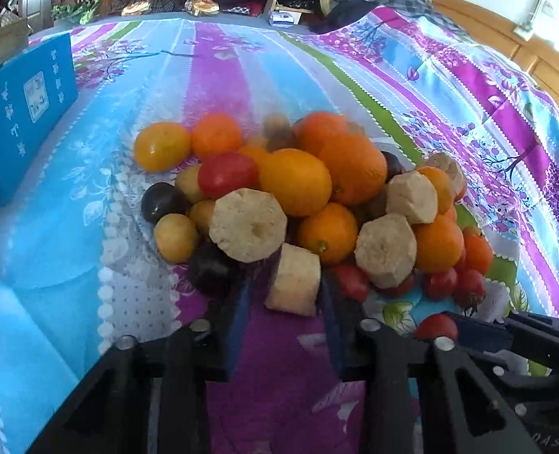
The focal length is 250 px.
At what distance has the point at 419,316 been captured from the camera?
0.14 m

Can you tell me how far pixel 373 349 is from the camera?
0.07 m

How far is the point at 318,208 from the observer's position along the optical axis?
0.423 ft

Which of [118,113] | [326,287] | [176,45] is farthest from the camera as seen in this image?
[176,45]

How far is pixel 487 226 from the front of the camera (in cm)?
22.5

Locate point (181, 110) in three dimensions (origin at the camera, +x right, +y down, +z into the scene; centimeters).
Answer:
(-9.3, -10.9, 20.7)

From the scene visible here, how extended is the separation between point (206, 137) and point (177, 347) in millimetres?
134

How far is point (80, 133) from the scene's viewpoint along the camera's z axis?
0.15 metres

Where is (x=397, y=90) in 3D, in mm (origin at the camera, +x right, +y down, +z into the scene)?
(268, -307, 464)

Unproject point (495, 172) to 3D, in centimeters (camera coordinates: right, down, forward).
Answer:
(42.9, -10.4, 35.3)

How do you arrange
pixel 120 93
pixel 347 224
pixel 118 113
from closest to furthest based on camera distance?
pixel 347 224, pixel 118 113, pixel 120 93

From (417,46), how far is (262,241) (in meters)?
0.75

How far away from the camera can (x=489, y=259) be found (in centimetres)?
15.7

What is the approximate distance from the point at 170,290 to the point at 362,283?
9.7 cm

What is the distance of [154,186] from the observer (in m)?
0.13

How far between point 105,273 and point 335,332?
0.357 ft

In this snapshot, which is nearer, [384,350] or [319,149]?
[384,350]

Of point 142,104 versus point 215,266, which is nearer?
point 215,266

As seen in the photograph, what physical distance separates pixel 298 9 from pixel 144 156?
1326 mm

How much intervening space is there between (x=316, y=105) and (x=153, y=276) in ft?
0.90

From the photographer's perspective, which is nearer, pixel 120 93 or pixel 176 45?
pixel 120 93

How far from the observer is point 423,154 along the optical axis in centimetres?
28.5

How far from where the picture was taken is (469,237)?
0.548 ft
